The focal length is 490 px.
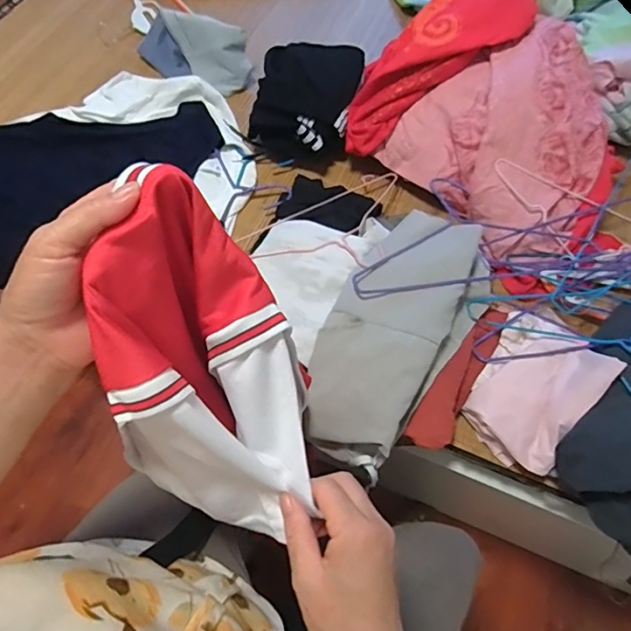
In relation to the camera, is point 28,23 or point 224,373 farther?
point 28,23

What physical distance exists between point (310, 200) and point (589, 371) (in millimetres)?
491

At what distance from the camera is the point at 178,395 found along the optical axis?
0.304m

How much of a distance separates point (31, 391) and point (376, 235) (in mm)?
555

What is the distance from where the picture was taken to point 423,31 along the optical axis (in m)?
0.804

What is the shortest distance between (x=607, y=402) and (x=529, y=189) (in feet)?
1.149

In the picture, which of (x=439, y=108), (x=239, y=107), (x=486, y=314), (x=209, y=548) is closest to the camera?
(x=209, y=548)

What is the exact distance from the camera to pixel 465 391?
685 mm

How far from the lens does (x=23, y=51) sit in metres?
0.971

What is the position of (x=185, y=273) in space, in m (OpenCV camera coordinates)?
(-0.085, -0.028, 0.319)

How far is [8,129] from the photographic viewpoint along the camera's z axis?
2.874 ft

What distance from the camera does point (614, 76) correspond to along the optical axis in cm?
84.9

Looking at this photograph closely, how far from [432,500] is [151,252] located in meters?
0.927

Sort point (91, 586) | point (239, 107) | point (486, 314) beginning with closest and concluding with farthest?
point (91, 586) → point (486, 314) → point (239, 107)

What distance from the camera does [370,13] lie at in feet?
3.577

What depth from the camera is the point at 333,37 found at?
104.6cm

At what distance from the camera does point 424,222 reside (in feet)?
2.453

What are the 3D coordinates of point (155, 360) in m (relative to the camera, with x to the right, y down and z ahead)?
(-0.104, 0.029, 0.314)

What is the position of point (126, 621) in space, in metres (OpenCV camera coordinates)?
(-0.113, 0.182, 0.294)

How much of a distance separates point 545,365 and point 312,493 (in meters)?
0.472

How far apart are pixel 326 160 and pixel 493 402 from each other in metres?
0.498

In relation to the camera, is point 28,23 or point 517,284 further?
point 28,23

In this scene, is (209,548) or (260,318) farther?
(209,548)
